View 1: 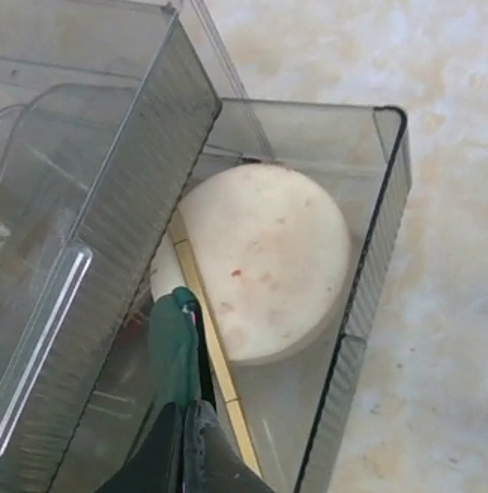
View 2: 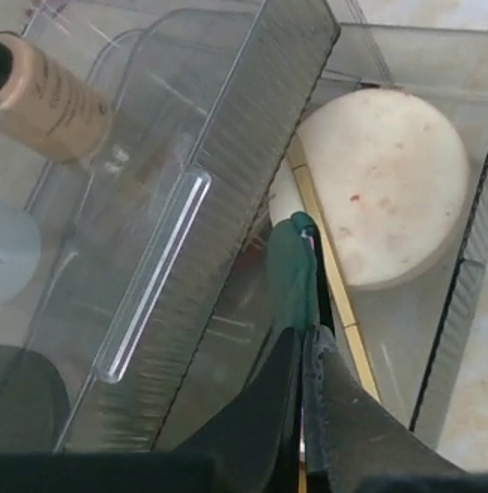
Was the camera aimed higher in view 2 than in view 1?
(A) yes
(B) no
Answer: B
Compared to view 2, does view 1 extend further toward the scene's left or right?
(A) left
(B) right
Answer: B
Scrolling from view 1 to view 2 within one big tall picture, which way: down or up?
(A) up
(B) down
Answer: B
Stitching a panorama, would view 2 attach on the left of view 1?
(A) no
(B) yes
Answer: B
